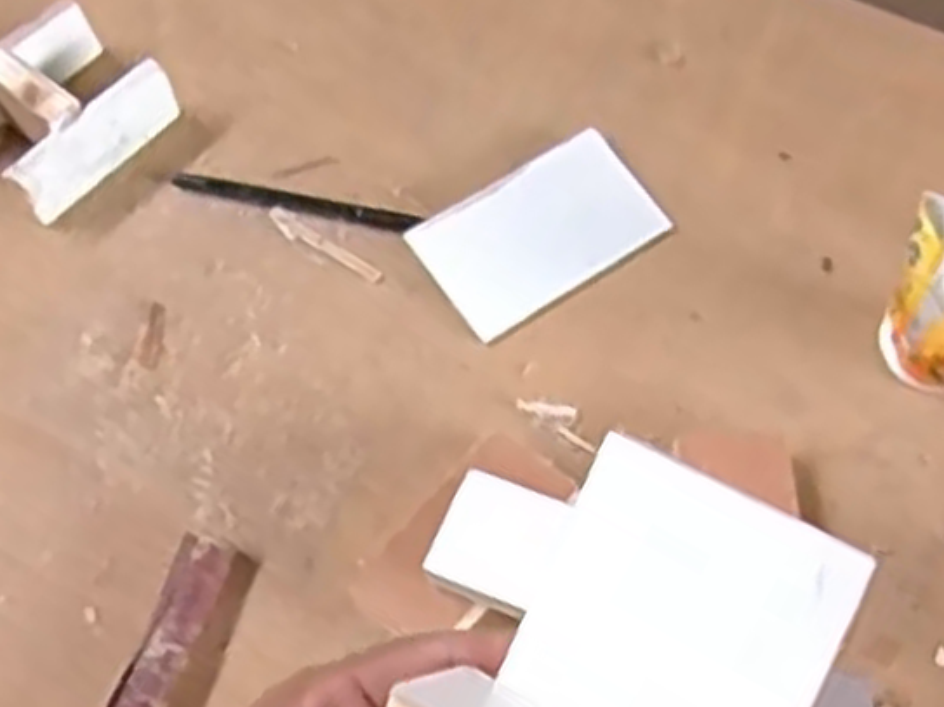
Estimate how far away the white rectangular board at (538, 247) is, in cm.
57.3
